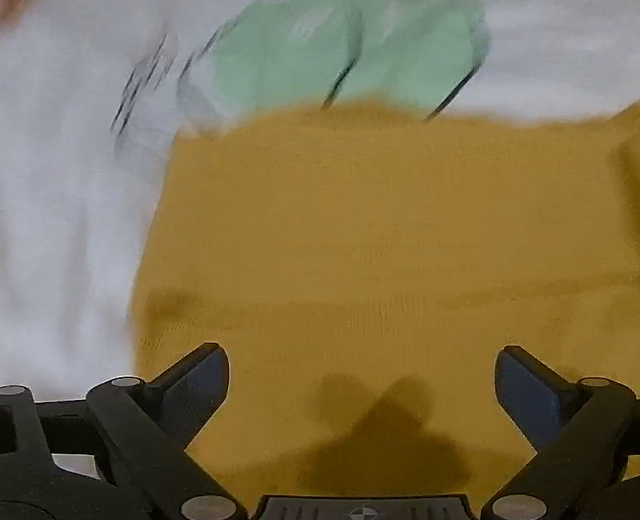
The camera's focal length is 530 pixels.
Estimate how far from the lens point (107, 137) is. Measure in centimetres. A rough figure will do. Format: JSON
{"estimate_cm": 30}
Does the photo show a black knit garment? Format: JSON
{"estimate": false}
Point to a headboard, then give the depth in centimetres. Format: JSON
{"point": null, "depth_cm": null}
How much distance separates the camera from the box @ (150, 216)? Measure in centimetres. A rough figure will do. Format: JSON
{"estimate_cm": null}
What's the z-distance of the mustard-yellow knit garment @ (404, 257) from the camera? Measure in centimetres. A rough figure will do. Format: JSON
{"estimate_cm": 22}
